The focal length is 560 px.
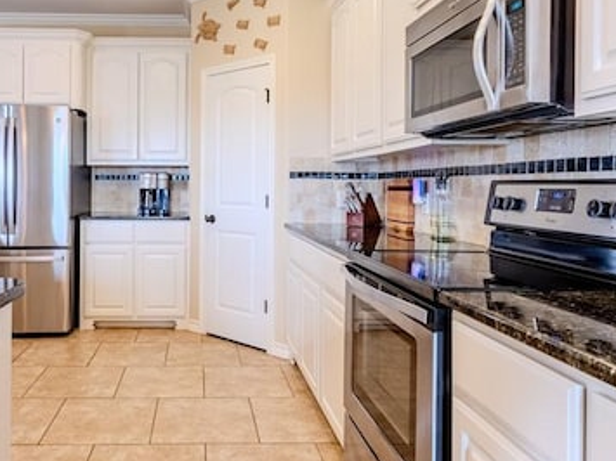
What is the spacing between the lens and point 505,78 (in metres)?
1.49

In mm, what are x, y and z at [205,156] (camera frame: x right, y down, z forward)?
(-776, -557, 4087)

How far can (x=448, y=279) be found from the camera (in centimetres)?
154

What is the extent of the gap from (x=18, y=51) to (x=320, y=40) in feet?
8.07

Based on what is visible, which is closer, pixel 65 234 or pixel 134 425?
pixel 134 425

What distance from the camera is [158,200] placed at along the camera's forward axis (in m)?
4.68

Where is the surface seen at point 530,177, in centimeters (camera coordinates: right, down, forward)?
(77, -19, 210)

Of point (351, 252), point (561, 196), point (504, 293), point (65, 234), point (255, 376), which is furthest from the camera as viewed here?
point (65, 234)

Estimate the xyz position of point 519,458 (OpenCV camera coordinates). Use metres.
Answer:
(0.38, 0.42, 1.14)

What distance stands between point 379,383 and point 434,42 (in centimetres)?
114

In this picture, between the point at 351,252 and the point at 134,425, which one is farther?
the point at 134,425

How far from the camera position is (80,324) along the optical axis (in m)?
4.31

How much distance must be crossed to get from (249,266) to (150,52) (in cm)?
200

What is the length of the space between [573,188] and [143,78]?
363 cm

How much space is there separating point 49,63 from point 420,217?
3144 millimetres

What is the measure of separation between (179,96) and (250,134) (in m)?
1.01

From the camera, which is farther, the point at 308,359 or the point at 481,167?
the point at 308,359

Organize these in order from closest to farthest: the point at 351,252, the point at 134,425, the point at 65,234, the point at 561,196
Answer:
the point at 561,196 → the point at 351,252 → the point at 134,425 → the point at 65,234

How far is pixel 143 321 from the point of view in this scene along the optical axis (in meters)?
4.43

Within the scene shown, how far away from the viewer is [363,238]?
277 centimetres

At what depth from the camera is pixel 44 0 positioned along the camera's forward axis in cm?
414

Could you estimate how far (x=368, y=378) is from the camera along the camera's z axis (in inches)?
76.9

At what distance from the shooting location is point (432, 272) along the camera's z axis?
1658mm
